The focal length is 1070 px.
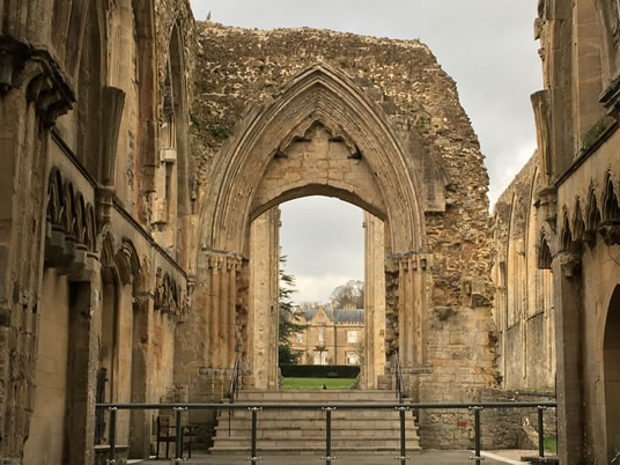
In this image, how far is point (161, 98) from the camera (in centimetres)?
1645

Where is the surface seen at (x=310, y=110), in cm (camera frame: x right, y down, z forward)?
(1, -240, 2107)

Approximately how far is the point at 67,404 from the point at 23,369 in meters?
3.29

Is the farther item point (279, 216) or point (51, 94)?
point (279, 216)

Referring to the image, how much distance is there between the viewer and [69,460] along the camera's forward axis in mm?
11201

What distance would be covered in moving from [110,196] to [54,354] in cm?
201

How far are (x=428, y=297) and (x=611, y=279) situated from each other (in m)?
10.2

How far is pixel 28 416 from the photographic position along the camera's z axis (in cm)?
828

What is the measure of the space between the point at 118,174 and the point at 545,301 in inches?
940

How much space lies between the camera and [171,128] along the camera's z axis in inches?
776

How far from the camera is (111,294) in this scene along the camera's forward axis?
14024 mm

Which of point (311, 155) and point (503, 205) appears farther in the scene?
point (503, 205)

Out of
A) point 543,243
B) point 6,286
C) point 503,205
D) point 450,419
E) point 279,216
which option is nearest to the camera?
point 6,286

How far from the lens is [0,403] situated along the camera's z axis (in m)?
7.55

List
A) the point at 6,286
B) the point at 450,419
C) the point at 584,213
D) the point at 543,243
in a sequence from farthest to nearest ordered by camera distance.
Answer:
the point at 450,419
the point at 543,243
the point at 584,213
the point at 6,286

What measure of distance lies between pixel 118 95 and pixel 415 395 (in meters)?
10.0

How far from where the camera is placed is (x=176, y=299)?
18.4 m

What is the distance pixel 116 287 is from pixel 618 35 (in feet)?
24.5

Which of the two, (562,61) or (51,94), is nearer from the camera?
(51,94)

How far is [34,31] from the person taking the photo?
803 cm

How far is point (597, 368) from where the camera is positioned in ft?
35.2

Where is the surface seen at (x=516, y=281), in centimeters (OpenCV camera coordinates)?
(806, 192, 4162)

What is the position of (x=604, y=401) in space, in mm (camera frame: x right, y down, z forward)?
(2876, 1656, 10405)
